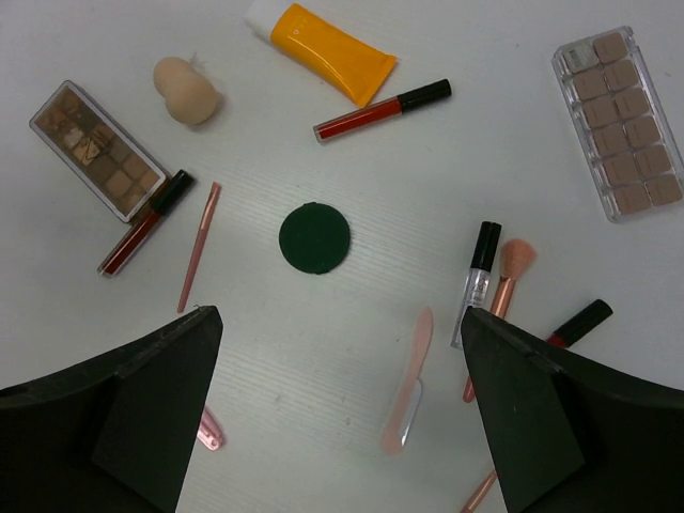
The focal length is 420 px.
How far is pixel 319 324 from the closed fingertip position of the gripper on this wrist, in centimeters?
16.3

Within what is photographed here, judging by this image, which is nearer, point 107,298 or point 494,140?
point 494,140

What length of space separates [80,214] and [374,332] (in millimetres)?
256

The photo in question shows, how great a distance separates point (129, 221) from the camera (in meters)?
0.327

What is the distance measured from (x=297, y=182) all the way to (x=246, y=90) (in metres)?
0.087

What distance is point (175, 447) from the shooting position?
110 mm

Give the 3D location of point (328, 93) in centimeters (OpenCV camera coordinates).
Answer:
(-0.7, -12.4, 32.2)

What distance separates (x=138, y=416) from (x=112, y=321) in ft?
0.904

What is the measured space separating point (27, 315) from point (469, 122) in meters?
0.382

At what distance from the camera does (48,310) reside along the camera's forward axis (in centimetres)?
33.8

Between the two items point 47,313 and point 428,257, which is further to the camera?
point 47,313

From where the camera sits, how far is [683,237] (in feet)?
0.920

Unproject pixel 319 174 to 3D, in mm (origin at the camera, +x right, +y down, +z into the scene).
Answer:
(-14, -60, 318)

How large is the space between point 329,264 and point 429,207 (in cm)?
8.3

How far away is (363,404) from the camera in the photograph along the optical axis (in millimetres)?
299

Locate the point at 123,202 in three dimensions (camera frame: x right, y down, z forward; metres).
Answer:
(-0.170, -0.042, 0.332)

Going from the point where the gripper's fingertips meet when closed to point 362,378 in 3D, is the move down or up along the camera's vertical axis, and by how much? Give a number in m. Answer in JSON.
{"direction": "down", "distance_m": 0.068}

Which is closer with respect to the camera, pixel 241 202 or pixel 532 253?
pixel 532 253

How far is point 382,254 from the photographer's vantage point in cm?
30.7

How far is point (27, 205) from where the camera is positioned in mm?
349

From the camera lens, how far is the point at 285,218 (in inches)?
12.24

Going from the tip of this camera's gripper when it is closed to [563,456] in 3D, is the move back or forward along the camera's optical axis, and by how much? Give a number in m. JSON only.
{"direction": "back", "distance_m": 0.071}

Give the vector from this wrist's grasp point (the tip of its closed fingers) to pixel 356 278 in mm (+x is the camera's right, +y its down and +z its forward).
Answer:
(13, -4, 159)

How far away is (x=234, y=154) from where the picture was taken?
32.8 cm

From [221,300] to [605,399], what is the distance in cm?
28.6
